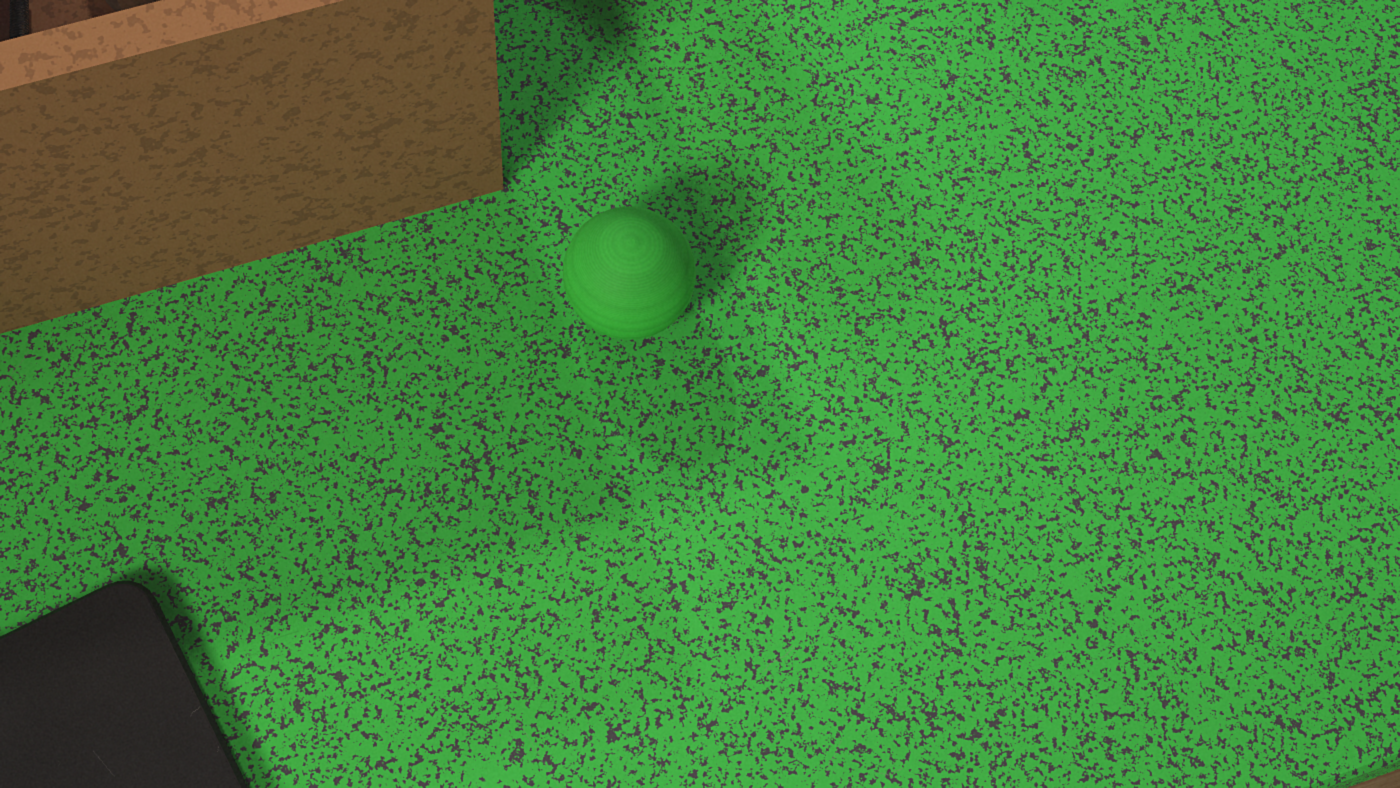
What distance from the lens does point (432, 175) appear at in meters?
0.603

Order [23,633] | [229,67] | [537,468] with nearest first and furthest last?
[229,67] → [23,633] → [537,468]

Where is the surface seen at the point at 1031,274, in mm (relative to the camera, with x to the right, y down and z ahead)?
(104, -38, 626)

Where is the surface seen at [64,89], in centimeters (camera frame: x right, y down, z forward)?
(-16.0, -7.7, 50.0)

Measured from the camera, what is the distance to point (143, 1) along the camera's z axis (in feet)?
2.019

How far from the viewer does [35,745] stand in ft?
1.768

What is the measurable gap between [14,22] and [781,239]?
0.251 meters

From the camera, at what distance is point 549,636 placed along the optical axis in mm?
569

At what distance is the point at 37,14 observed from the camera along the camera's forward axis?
0.637m

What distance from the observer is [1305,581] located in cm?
59.0

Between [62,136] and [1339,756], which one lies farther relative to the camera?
[1339,756]

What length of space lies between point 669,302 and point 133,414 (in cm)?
16.2

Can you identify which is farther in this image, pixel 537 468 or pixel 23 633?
pixel 537 468

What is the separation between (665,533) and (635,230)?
0.089m

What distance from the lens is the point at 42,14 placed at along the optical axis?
63.7 cm

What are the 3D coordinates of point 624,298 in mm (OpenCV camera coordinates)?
(-22, -28, 577)

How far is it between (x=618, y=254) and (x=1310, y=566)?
0.226 m

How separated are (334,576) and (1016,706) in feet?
0.654

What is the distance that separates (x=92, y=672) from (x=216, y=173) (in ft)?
0.468

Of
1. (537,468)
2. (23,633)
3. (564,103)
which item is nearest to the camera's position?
(23,633)

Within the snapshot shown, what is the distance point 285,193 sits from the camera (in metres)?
0.582

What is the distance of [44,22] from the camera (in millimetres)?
636
